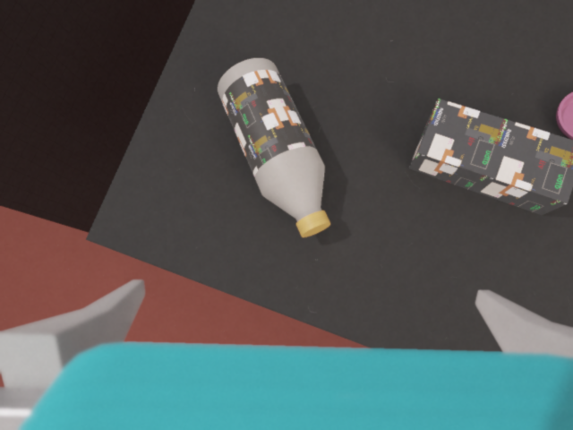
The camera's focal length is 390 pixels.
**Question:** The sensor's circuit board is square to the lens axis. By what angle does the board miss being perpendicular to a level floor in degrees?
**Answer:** 75 degrees

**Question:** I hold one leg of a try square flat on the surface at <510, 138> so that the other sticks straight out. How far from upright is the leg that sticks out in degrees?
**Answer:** 0 degrees

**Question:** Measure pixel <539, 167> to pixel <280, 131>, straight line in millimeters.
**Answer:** 233 mm

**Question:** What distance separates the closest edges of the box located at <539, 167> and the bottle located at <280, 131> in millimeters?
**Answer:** 86 mm

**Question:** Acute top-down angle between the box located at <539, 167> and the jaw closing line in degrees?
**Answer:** 22 degrees

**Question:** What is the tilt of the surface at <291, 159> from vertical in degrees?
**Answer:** 81 degrees

